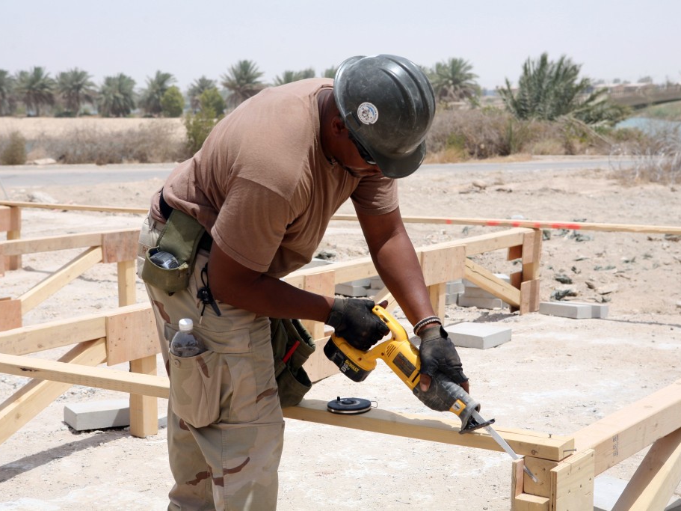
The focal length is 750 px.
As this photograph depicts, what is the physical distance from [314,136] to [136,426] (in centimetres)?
299

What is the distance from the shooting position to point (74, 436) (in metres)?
4.56

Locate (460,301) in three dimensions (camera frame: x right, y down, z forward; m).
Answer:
(1.33, 0.51, 8.28)

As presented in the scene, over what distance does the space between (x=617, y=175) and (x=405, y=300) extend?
16.6m

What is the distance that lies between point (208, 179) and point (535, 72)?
1215 inches

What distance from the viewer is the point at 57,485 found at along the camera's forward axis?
12.8 ft

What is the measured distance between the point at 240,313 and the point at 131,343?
2066 mm

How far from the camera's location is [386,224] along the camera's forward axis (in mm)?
2584

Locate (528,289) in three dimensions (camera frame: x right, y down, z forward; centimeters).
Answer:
(192, 34, 764)

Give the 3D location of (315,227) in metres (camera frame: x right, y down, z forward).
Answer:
(-0.08, -0.09, 2.26)

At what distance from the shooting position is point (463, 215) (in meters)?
14.0

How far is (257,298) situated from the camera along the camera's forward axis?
2.15m

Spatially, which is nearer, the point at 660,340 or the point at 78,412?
the point at 78,412

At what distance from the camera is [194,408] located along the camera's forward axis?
2.26 m

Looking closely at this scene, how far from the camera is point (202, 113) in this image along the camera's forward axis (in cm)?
2795

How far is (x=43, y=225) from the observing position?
12.5m

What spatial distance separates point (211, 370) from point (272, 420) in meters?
0.25

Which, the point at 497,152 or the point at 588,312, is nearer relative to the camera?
the point at 588,312

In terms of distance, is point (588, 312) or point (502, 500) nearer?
point (502, 500)

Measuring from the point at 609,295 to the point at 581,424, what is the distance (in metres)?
4.28

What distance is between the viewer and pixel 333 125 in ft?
6.95

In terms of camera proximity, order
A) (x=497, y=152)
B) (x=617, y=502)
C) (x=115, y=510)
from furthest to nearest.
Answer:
(x=497, y=152)
(x=115, y=510)
(x=617, y=502)

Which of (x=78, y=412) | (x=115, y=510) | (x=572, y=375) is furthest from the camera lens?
(x=572, y=375)
